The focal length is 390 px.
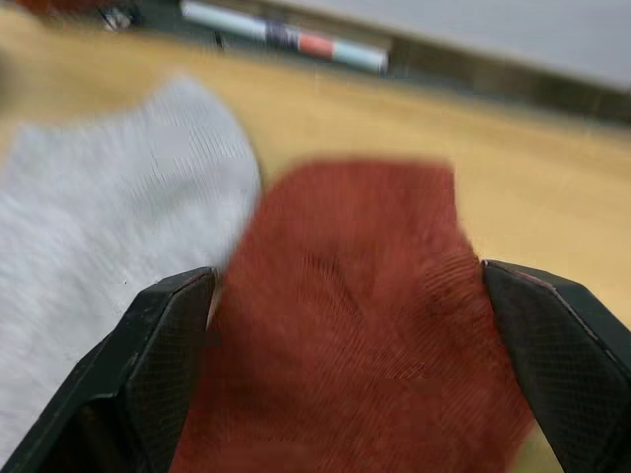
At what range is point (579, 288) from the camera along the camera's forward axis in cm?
7.4

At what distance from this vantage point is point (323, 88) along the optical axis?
156mm

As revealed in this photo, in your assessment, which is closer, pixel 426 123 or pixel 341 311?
pixel 341 311

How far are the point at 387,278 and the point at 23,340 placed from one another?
0.10 m

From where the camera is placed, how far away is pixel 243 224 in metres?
0.12

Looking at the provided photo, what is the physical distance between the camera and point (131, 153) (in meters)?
0.14

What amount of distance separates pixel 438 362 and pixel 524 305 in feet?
0.09

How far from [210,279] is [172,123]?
70mm

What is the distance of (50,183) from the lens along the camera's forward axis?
135mm

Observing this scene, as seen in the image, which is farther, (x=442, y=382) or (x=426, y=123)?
(x=426, y=123)

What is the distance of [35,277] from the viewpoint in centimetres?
11.7

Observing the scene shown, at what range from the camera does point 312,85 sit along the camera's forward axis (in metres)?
0.16

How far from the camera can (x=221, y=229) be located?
0.403 feet

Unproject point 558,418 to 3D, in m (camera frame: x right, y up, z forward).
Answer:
(0.046, -0.035, 0.071)

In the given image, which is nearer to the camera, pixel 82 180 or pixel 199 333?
pixel 199 333

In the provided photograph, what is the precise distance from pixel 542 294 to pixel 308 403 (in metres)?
0.06

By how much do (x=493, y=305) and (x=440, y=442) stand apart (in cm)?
3.5

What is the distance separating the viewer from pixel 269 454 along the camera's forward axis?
0.09 meters

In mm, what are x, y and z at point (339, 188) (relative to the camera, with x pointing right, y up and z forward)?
(8, 15, 125)

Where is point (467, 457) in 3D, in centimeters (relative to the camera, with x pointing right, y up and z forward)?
(3.6, -5.2, 8.8)

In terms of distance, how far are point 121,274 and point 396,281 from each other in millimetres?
82
